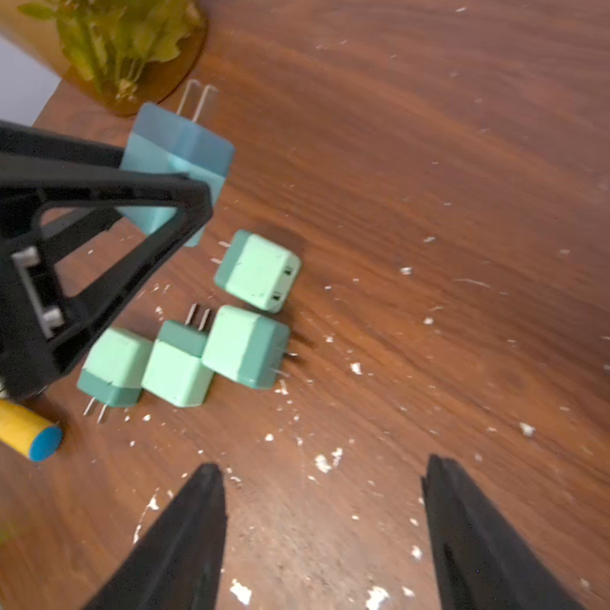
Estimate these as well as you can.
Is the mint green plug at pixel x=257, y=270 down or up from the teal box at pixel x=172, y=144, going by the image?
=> down
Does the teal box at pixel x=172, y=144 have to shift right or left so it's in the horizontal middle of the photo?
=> right
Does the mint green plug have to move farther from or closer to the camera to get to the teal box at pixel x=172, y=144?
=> closer
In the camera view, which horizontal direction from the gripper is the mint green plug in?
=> left
